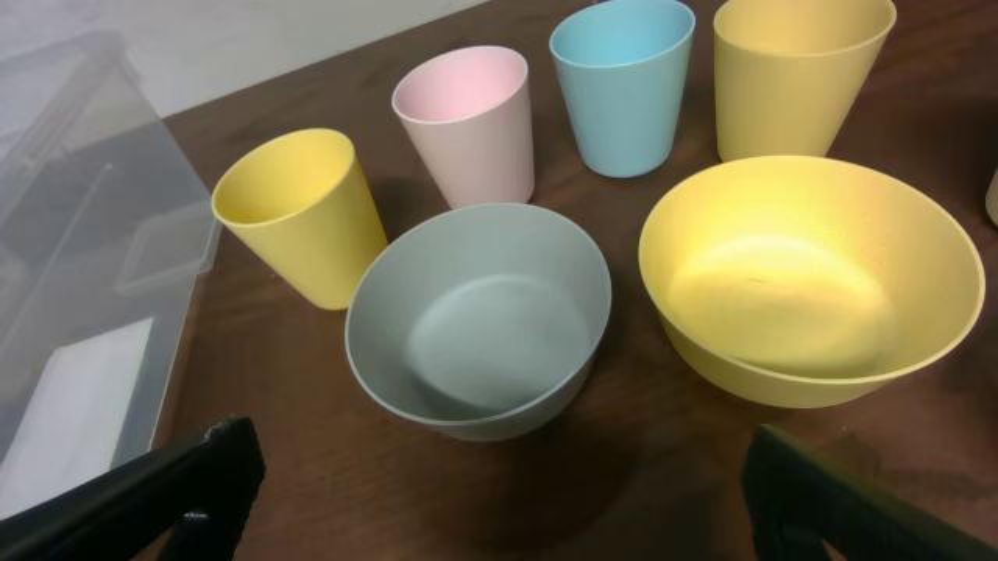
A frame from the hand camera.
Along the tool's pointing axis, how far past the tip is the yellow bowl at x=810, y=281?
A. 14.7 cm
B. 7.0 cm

A

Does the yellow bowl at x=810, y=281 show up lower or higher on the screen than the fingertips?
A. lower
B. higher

B

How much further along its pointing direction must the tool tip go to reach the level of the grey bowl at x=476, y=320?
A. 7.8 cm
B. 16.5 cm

B

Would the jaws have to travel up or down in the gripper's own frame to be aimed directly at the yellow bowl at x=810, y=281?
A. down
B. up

A

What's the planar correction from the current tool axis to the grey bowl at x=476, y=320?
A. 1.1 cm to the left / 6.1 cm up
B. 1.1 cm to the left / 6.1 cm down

B

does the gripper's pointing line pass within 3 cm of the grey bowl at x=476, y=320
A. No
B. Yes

A

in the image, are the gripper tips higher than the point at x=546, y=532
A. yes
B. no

A

